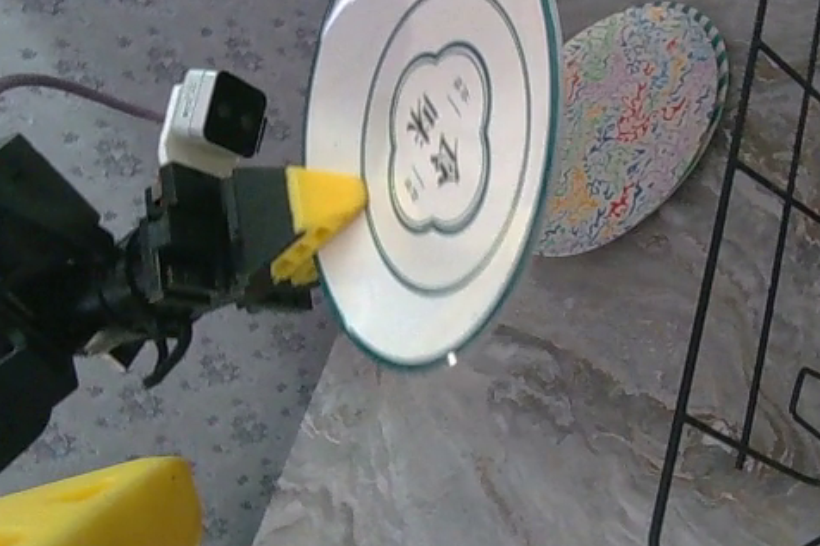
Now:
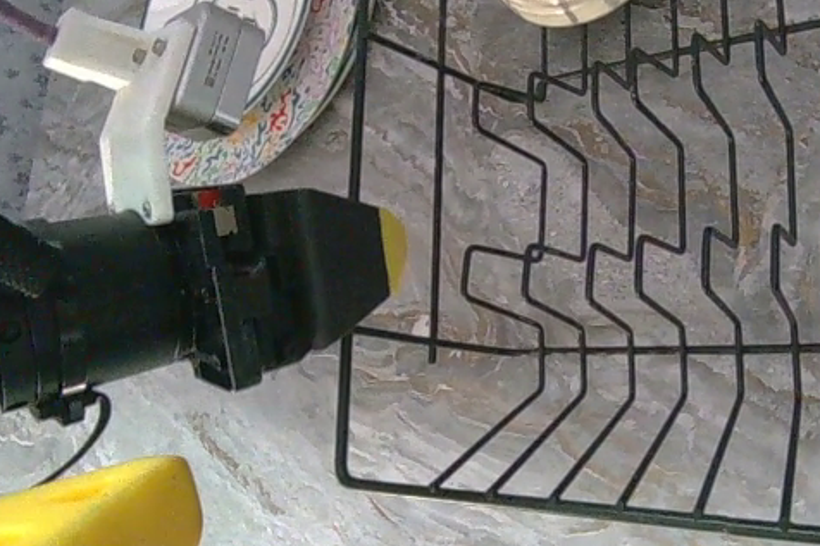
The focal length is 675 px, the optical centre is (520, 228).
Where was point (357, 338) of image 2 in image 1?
[647, 427]
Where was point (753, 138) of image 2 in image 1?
out of view
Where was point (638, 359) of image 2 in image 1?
out of view
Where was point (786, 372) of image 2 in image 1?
out of view
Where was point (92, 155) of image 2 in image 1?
hidden
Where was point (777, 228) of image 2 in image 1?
out of view
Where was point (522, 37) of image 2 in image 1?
out of view
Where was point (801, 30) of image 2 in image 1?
out of view
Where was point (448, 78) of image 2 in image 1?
[778, 206]
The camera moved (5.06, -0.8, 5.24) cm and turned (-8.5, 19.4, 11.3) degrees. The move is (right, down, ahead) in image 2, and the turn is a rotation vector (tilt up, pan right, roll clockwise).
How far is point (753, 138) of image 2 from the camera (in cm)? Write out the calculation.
Match in image 1: out of view, so can't triangulate
Estimated depth ≈ 33.8 cm
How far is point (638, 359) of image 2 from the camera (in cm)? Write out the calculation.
Match in image 1: out of view, so can't triangulate
Estimated depth ≈ 34.7 cm
